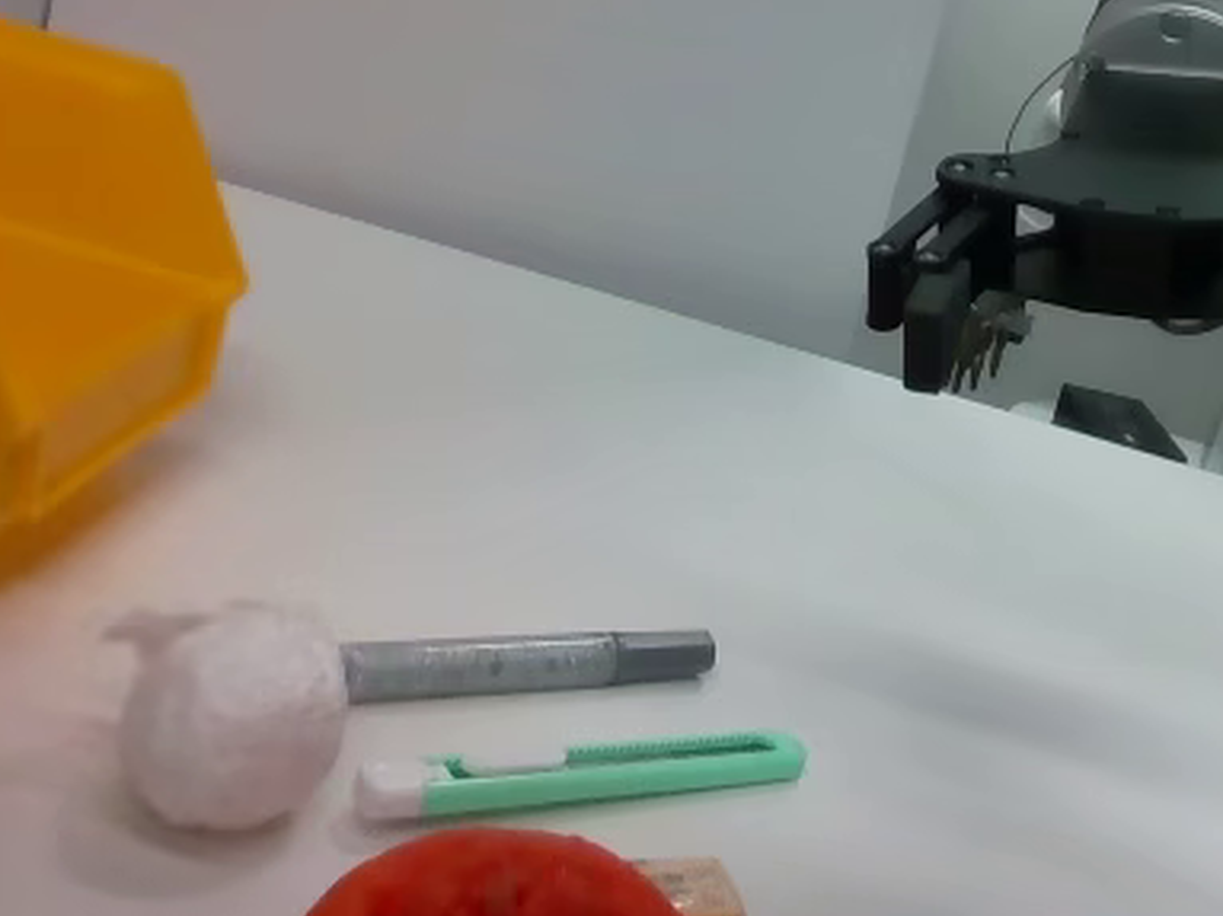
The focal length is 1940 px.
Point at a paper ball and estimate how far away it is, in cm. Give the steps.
Location: (231, 716)
Opposite edges: (233, 611), (233, 828)
Span in pixels = 828 - 611 = 217 px
Actual span ≈ 4.8 cm
Depth = focal length · actual span / span in pixels = 1940 · 4.8 / 217 = 42.9 cm
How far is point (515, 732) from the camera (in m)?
0.518
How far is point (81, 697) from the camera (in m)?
0.482
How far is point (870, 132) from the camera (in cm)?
91.1
